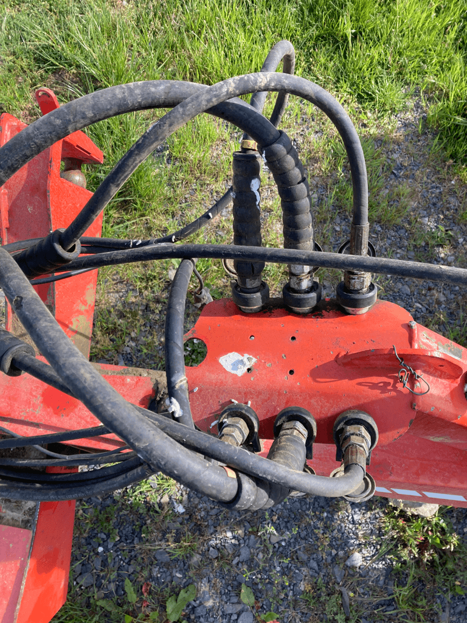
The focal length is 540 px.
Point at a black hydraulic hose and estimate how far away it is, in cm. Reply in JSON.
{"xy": [205, 105], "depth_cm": 59.4}
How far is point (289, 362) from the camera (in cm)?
75.8
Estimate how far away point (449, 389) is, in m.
0.750
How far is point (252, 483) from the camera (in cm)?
56.8
